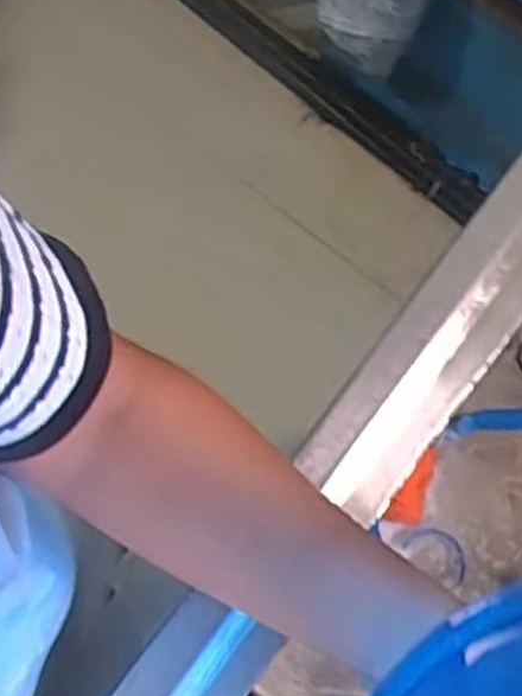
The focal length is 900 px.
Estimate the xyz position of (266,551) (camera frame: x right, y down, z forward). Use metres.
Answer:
(0.002, 0.093, 0.409)

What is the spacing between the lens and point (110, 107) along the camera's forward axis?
64.29 inches

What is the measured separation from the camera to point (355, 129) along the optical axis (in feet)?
5.149

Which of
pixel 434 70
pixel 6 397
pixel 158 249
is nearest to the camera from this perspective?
pixel 6 397

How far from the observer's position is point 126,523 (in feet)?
1.361

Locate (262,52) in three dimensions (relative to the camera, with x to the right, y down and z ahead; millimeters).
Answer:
(2, -526, 1622)

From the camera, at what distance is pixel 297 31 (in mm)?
1648

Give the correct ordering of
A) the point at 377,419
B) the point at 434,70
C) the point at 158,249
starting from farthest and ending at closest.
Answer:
the point at 158,249 > the point at 434,70 > the point at 377,419

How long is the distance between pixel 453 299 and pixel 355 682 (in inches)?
18.41

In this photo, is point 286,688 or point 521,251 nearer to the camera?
point 521,251

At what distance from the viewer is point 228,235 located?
5.189 ft

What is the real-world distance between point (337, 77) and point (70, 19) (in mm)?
526

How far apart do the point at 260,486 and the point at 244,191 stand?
1.181 m

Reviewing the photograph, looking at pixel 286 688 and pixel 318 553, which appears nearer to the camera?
pixel 318 553

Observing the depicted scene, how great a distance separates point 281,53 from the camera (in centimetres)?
161.4

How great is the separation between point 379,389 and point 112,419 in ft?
0.669

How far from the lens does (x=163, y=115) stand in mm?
1621

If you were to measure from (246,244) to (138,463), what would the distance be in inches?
47.09

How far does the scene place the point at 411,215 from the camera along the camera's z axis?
5.017 feet

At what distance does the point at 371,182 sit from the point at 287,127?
0.177 m

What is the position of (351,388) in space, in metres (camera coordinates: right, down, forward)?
(0.054, 0.024, 0.543)

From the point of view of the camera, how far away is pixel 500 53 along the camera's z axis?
4.067ft

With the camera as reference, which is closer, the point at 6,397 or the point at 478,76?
the point at 6,397
